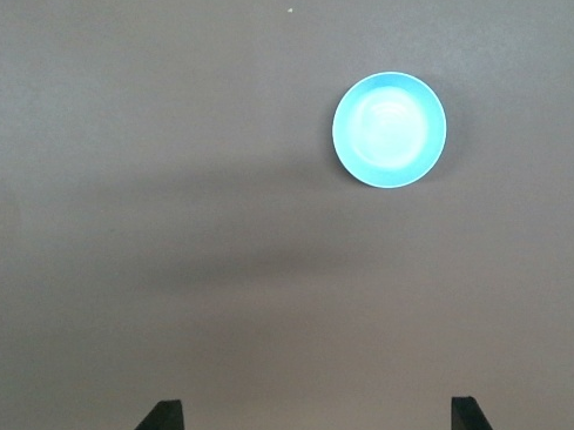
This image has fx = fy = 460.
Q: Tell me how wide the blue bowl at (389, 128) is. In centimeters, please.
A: 12.5
